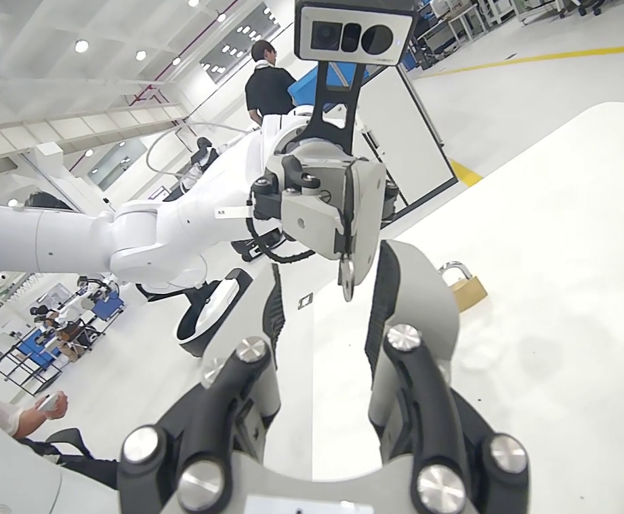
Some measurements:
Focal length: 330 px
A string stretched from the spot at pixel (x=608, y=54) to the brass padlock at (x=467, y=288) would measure 9.8 ft.
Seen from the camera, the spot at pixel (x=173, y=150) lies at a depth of 18.8 ft.
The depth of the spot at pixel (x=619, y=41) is 7.1 ft.
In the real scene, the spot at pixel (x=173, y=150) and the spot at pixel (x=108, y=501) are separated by 20.5 ft, point to point.
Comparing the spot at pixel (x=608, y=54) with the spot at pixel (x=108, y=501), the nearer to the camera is the spot at pixel (x=108, y=501).
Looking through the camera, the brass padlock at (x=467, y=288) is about 1.2 ft away.
